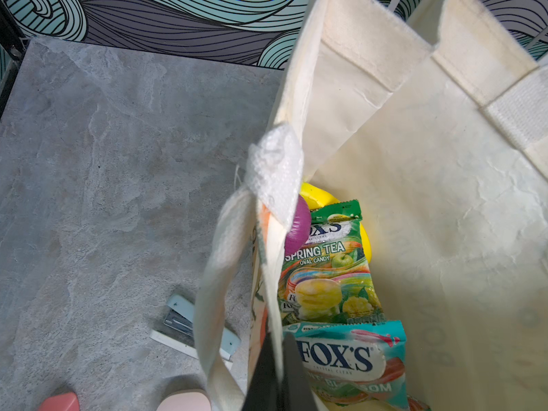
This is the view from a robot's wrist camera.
Query: Estimate the camera's range to the stapler at x=183, y=319. Round it. Don't use digits.
Result: twenty-eight centimetres
Query: What is the depth value of the banana at x=314, y=193? Round it. Don't use digits.
Result: twenty-nine centimetres
Query: What depth would a depth sensor at the camera report for the green candy packet at x=329, y=277? Round it. Don't use digits.
Result: twenty-six centimetres
